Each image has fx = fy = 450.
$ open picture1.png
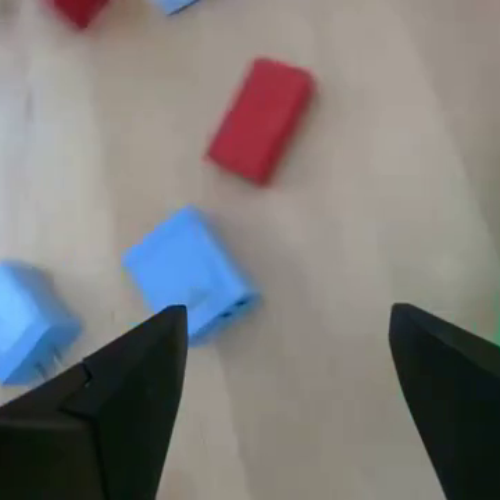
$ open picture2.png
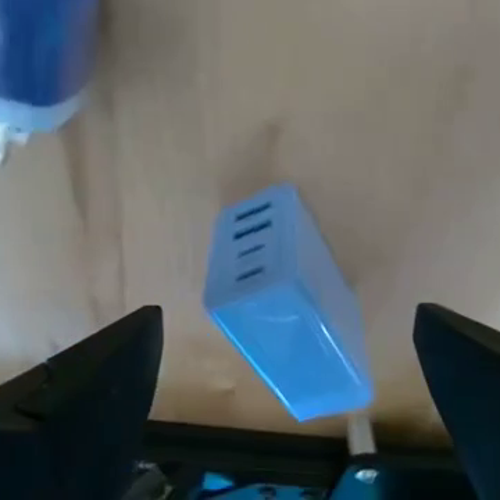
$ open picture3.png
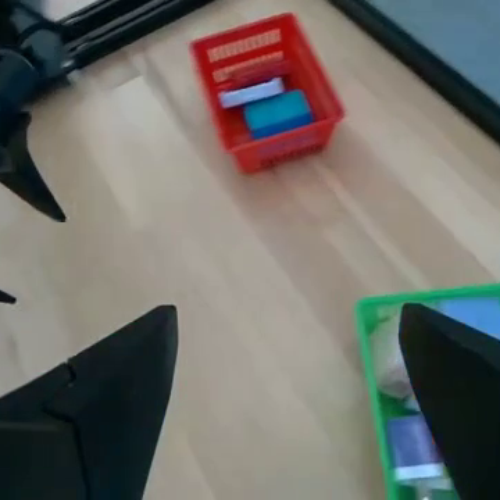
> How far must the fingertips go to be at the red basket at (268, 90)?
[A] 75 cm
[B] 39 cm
[B] 39 cm
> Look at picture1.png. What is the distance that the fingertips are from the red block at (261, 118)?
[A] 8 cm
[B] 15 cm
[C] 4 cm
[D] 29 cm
[B] 15 cm
